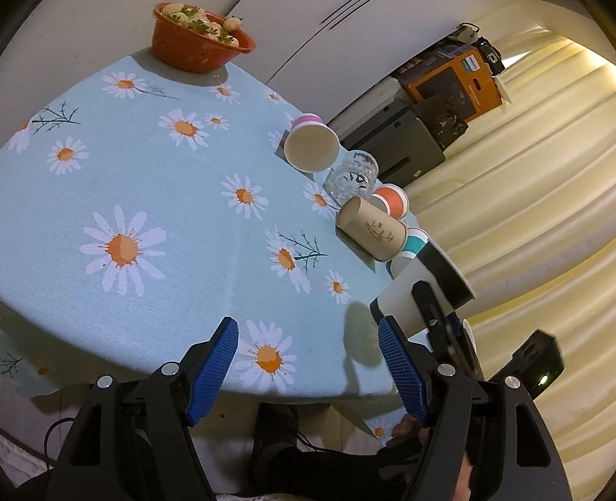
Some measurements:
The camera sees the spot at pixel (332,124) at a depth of 154 centimeters.
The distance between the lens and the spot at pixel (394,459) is 18 centimeters.
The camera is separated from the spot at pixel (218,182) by 22 centimeters.
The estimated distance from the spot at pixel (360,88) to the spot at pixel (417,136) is 57 centimeters.
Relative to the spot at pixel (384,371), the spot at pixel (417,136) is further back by 82 centimeters.
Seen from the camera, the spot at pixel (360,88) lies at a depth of 133 centimeters.
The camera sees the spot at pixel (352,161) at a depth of 36 centimeters.
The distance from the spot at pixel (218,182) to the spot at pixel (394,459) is 34 centimeters.
